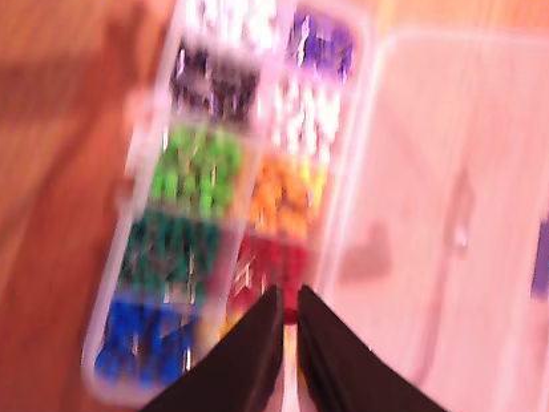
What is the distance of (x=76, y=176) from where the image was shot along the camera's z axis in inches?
6.73

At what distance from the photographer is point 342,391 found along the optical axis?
8.8 centimetres

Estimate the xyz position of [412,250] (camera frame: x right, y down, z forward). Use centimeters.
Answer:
(5.0, 1.6, 21.7)

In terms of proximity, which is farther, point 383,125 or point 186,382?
point 383,125

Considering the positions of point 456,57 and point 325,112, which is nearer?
point 325,112

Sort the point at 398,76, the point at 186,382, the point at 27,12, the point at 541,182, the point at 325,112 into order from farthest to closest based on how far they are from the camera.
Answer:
the point at 541,182 > the point at 398,76 > the point at 325,112 > the point at 27,12 > the point at 186,382

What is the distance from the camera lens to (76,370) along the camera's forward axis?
0.170m

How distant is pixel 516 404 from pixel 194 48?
180mm

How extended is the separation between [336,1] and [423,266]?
0.099m

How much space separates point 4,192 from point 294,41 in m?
0.096

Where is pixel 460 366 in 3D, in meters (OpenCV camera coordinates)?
(0.069, 0.059, 0.225)

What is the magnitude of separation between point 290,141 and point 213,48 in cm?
3.7

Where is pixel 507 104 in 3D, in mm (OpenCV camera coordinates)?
(92, -40, 237)

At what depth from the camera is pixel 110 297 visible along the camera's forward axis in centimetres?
16.3

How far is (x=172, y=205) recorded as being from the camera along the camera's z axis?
0.172m

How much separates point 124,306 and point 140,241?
1.8cm

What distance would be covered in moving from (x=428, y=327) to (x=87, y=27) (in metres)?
0.153

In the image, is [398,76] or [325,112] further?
[398,76]

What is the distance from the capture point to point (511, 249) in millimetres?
236

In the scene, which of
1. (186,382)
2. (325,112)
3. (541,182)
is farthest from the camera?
(541,182)

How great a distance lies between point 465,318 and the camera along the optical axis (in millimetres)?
227

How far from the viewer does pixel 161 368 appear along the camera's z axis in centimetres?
17.2

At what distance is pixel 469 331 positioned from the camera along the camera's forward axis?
0.227 meters
